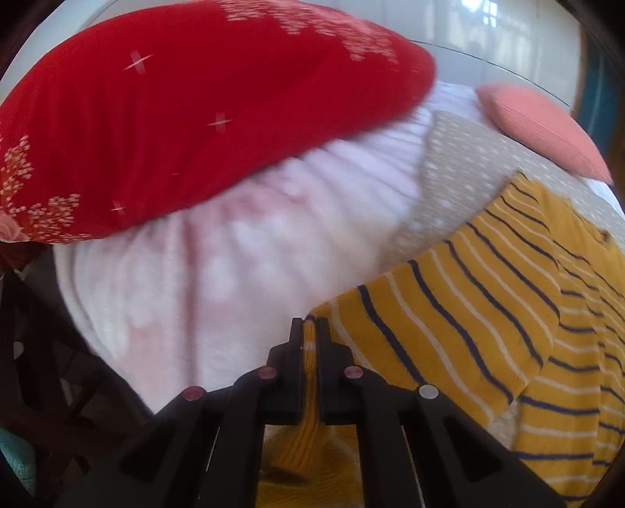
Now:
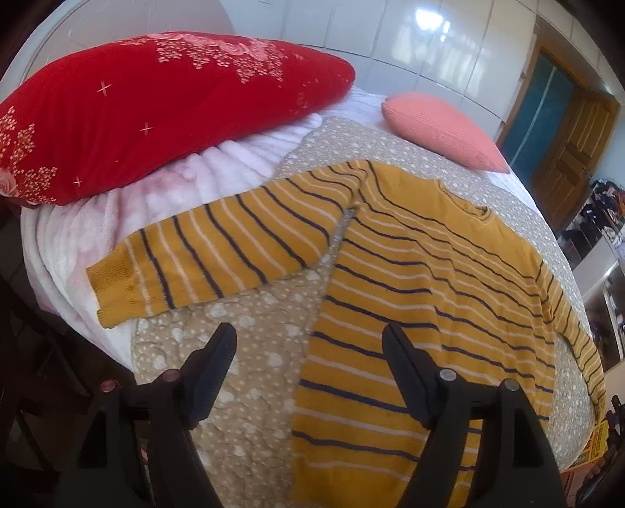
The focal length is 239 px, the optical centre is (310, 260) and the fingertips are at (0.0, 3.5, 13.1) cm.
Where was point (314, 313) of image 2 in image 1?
[513, 424]
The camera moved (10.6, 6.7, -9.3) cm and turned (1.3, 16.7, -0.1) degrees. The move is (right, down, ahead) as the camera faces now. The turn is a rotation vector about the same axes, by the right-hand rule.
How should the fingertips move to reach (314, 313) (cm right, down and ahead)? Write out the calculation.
Same point in image 1: (513, 424)
Lens distortion: too large to triangulate
Depth by eye ≈ 21.7 cm
Right of the camera = (x - centre x) · depth / focal length = (314 - 310) · 21.7 / 239 = 0.4 cm
Down from the camera = (y - centre y) · depth / focal length = (313 - 260) · 21.7 / 239 = 4.8 cm
From the fingertips = (right, down, depth) - fingertips = (0.4, 4.8, 21.7) - (0.0, 3.5, 13.1) = (0.4, 1.3, 8.6) cm
Would the fingertips close on that exact spot? no
